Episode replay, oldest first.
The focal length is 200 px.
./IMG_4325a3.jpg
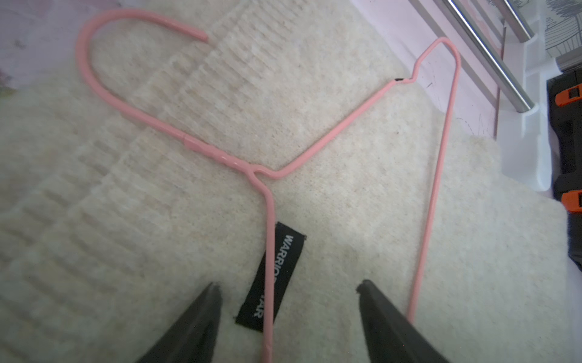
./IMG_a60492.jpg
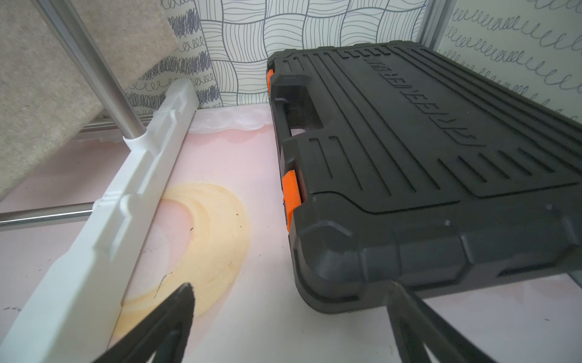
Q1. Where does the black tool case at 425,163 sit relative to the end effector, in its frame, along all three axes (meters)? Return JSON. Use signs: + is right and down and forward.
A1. {"right_m": 0.104, "down_m": -0.027, "forward_m": 0.083}

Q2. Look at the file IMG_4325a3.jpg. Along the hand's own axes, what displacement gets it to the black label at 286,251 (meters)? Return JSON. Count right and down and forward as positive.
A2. {"right_m": -0.002, "down_m": -0.008, "forward_m": 0.017}

